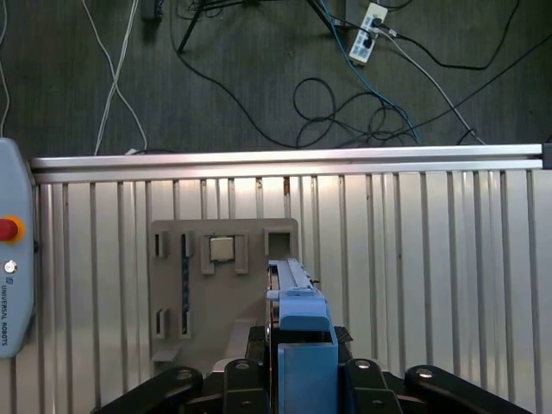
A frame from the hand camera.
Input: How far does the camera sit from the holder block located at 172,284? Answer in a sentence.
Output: It's about 48.1 cm away.
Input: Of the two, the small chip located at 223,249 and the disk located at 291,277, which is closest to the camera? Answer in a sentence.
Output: I'd say the disk.
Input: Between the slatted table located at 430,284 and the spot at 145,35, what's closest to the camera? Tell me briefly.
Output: The slatted table located at 430,284, it seems.
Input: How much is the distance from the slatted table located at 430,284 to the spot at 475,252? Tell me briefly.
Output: Estimated: 8.2 cm.
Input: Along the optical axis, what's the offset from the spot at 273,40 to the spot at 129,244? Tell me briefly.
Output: Something like -84.7 cm.
